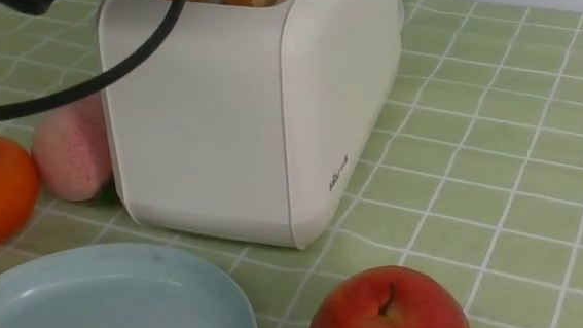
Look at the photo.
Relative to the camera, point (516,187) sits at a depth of 61.4 cm.
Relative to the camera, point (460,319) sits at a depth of 44.1 cm.
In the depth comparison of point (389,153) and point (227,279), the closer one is point (227,279).
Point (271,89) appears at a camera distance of 48.7 cm.
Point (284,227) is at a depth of 54.1 cm.
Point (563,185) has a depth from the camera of 61.1 cm.
